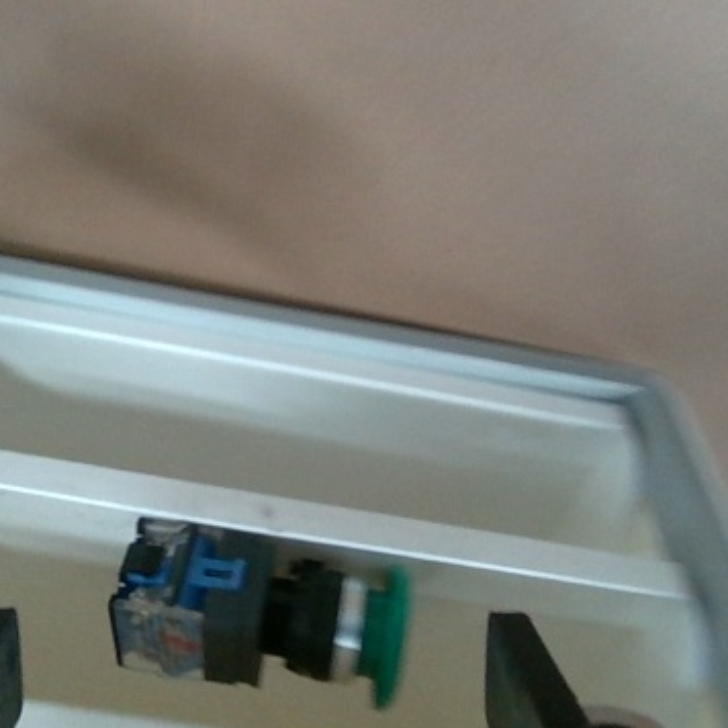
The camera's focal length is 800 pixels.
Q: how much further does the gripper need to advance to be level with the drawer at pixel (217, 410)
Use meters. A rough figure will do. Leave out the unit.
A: 0.12
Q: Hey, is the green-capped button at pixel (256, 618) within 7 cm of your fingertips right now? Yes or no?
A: yes
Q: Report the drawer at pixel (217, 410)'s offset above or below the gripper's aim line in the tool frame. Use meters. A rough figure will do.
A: up by 0.03
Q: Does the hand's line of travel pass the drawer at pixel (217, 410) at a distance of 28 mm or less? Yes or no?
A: no
